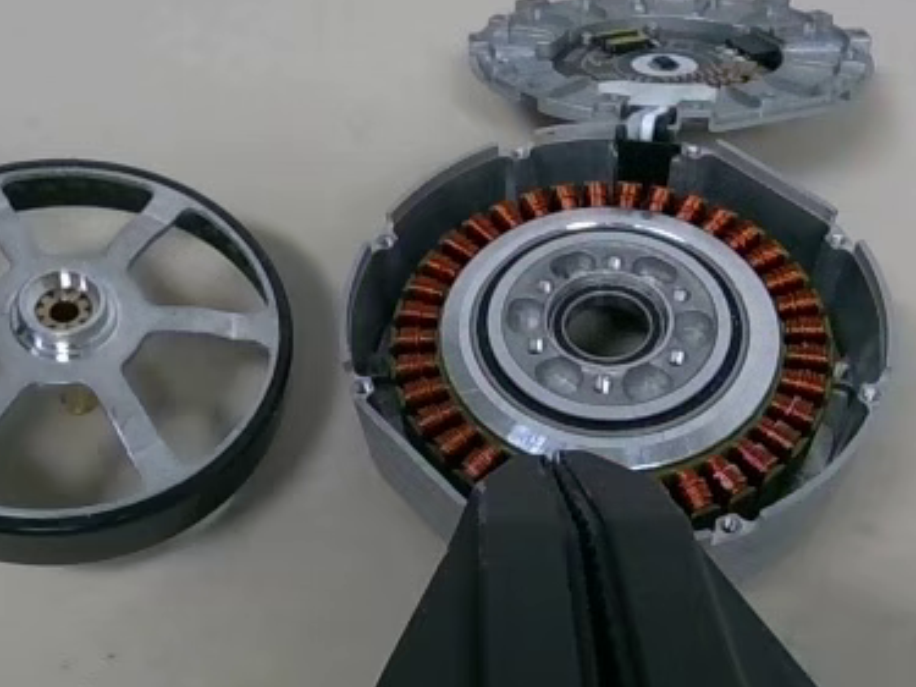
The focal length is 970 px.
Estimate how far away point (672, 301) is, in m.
0.170
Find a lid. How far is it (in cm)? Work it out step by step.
Position in the image: (712, 57)
Edge pixels: (469, 41), (872, 69)
Apparent size = sqrt((872 - 469)^2 + (69 - 41)^2) = 404 px
Physical size ≈ 8.8 cm
Depth = focal length * physical size / apparent size = 970 * 8.8 / 404 = 21.1 cm
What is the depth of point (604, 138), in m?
0.192
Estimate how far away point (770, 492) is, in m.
0.156
